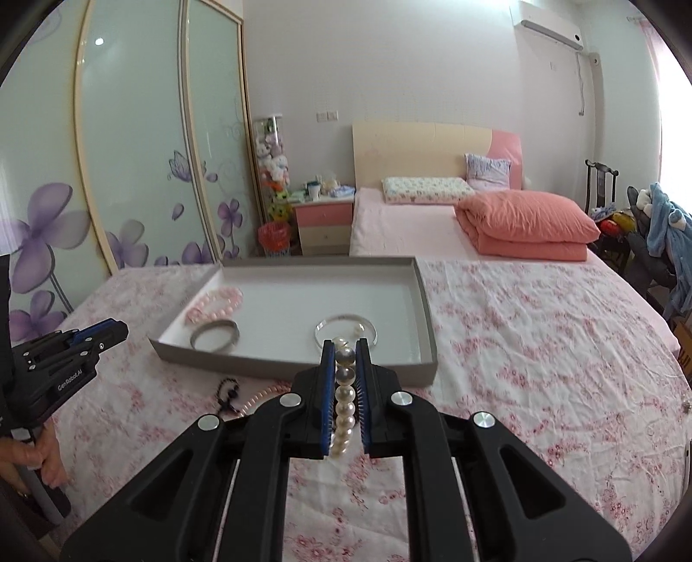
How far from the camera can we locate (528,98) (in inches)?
61.05

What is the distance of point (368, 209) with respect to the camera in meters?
1.665

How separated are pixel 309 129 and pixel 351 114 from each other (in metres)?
0.367

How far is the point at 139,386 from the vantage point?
0.232 meters

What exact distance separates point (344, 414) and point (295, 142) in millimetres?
2308

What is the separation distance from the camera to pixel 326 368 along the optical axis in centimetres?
9.2

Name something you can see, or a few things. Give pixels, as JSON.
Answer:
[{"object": "tray", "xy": [298, 362]}, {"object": "white pearl strand", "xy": [345, 406]}]

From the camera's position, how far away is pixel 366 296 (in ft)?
1.186

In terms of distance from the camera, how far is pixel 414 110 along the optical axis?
1.802 metres

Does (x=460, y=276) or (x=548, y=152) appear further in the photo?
(x=548, y=152)

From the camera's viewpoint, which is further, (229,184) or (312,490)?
(229,184)

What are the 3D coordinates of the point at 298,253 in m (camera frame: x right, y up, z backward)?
(-0.395, 0.232, -2.210)

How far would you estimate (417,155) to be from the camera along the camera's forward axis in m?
1.928

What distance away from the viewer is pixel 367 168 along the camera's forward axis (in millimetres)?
2016

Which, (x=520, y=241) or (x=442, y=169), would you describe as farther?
(x=442, y=169)

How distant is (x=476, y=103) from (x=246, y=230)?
223.1 cm

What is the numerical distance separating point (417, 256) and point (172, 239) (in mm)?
1248

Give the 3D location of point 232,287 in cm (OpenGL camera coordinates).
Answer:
(-17.6, -1.1, -39.2)
